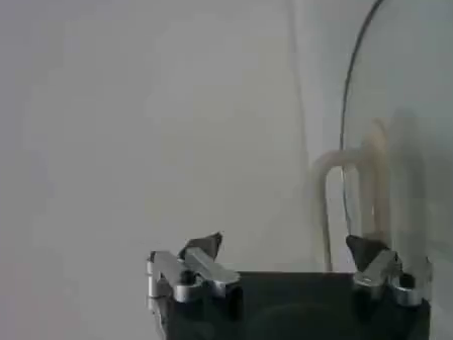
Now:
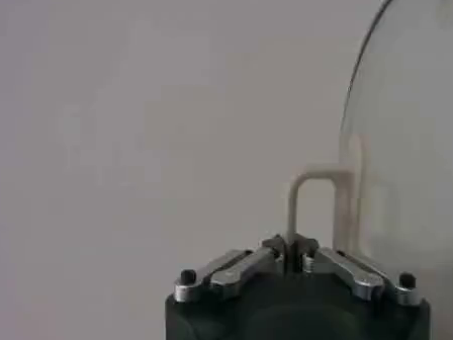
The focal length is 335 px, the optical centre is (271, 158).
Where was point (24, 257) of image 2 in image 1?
out of view
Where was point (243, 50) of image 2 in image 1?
[37, 62]
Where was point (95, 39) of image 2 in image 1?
out of view
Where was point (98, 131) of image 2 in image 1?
out of view
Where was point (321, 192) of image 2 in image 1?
[146, 211]
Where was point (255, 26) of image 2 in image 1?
[48, 37]
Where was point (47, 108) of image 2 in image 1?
out of view
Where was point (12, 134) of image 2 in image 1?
out of view
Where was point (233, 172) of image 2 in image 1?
[41, 201]
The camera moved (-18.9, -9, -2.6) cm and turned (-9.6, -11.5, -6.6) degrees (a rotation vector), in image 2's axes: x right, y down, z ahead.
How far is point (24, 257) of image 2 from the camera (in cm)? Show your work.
Match in image 1: out of view, so can't triangulate
Depth by eye ≈ 72.5 cm
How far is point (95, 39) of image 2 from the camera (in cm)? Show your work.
Match in image 1: out of view, so can't triangulate
Depth by eye ≈ 59.1 cm
